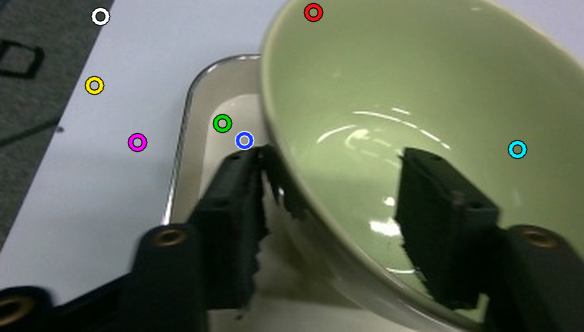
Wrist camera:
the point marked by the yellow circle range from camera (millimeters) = 153
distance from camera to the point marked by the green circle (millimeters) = 156
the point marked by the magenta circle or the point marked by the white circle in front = point marked by the magenta circle
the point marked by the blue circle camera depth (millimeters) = 156
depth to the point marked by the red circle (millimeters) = 110
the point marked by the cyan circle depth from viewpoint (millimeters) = 133
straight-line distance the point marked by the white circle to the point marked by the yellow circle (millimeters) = 1010
